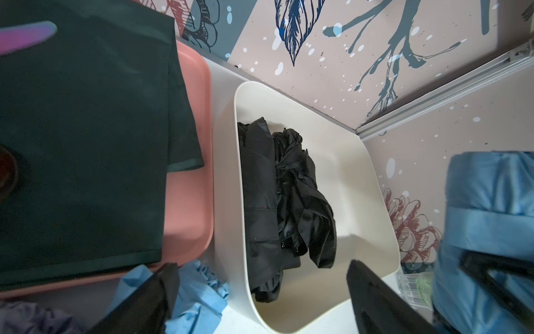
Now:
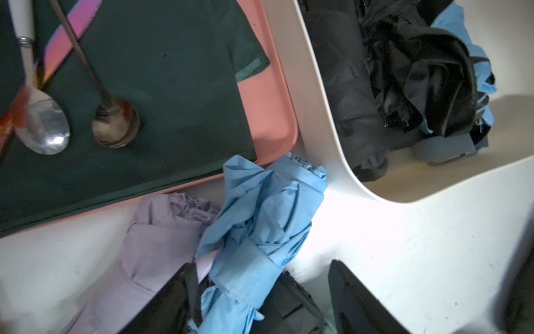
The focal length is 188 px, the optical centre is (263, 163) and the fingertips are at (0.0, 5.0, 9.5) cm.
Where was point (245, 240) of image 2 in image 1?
out of view
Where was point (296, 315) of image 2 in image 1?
out of view
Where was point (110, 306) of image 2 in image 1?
out of view
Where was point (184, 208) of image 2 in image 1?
[26, 331]
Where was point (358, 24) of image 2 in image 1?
[275, 167]
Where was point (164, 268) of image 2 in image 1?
out of view
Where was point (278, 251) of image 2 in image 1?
out of view
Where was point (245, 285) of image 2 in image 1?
out of view
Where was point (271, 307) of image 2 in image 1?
out of view
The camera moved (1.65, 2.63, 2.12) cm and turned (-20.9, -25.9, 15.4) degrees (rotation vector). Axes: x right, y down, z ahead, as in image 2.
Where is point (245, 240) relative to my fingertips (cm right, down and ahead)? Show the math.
In image 1: out of view, so can't triangulate
Estimated depth ≈ 12.8 cm
Right of the camera ≈ -1.3 cm
Down from the camera ≈ 4.9 cm
From the fingertips = (right, down, depth) - fingertips = (-1.3, 4.9, 12.8) - (0.0, 5.0, 9.5) = (-1.3, -0.1, 3.3) cm
Between the fingers? no
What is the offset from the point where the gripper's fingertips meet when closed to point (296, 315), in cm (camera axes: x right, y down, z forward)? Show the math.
In image 1: out of view, so can't triangulate
Estimated depth ≈ 14.6 cm
Right of the camera ≈ 2.6 cm
Down from the camera ≈ 11.1 cm
From the fingertips = (right, down, depth) - fingertips = (2.6, 11.1, 14.6) - (0.0, 5.0, 9.5) = (2.6, 6.1, 5.1) cm
Between the fingers? no
